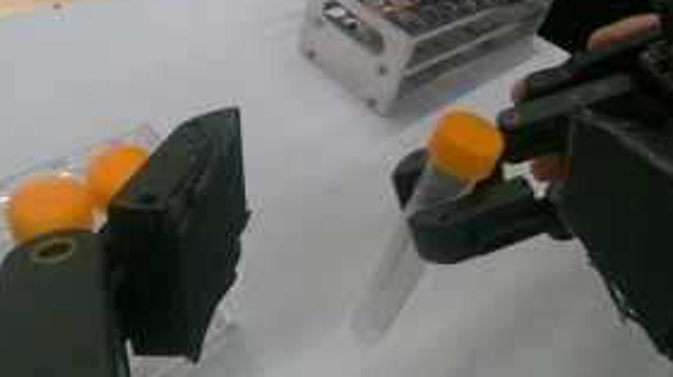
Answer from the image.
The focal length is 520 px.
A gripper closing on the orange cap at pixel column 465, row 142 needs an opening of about 2.1 centimetres.
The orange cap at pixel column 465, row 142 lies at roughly 15.5 centimetres from the camera.
